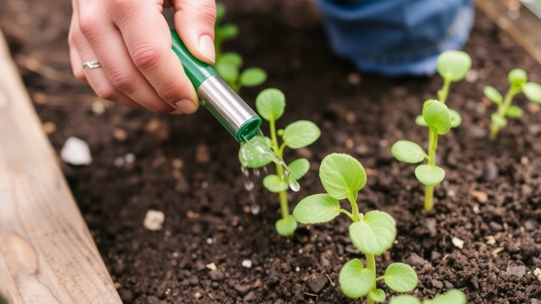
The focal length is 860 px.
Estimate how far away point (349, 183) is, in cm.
49.1
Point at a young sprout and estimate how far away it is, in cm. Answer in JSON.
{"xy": [288, 139], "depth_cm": 53.7}
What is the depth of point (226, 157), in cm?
64.8
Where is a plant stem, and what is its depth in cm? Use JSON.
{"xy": [278, 169], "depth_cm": 54.4}
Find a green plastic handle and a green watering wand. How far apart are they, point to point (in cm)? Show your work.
Green plastic handle: at (192, 63), depth ≈ 52.3 cm
Green watering wand: at (217, 95), depth ≈ 51.1 cm
Gap across the image ≈ 2.7 cm
Depth gap = 52.3 - 51.1 = 1.2 cm
Total distance = √(gap across the image² + depth gap²) = √(2.7² + 1.2²) = 3.0 cm
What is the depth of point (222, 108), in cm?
50.7
